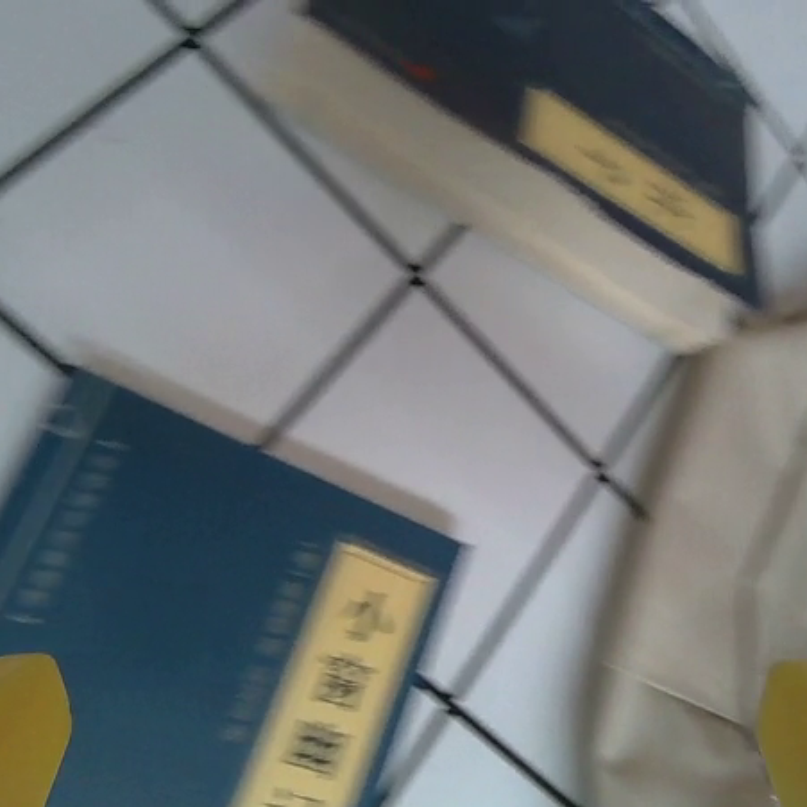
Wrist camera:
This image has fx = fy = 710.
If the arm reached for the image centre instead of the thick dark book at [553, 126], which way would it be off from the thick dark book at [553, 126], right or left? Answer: Left
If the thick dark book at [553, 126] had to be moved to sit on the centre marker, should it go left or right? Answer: Left
